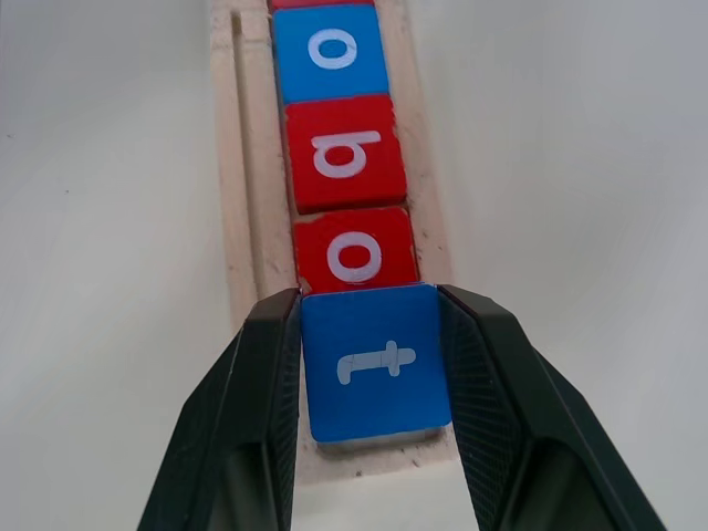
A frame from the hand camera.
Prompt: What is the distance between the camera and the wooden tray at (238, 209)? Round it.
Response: It's about 13 cm away.

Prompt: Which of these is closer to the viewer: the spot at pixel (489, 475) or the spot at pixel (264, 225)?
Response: That would be the spot at pixel (489, 475).

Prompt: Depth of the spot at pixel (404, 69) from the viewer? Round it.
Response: The depth is 14 cm.

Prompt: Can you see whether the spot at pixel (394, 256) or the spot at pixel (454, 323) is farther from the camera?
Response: The spot at pixel (394, 256) is farther.

